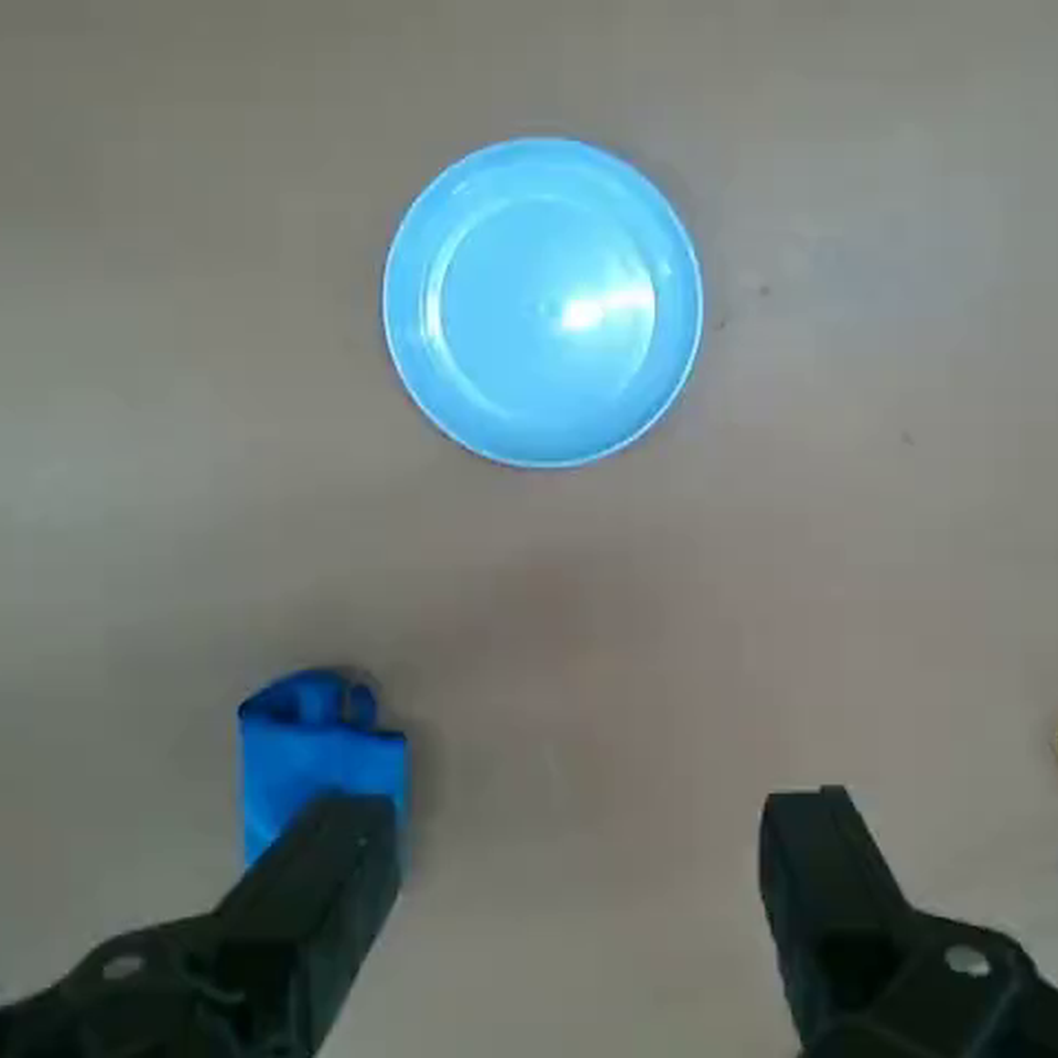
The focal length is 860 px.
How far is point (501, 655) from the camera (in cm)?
59.5
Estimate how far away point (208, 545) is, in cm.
57.9
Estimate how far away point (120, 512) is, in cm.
57.4
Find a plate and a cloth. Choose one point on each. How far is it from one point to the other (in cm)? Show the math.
Plate: pixel (541, 300), depth: about 54.3 cm
Cloth: pixel (314, 757), depth: about 56.5 cm
Difference in the image plane: about 33.5 cm
Depth difference = 56.5 - 54.3 = 2.2 cm
Straight-line distance = sqrt(difference in the image plane^2 + depth difference^2) = sqrt(33.5^2 + 2.2^2) = 33.6 cm
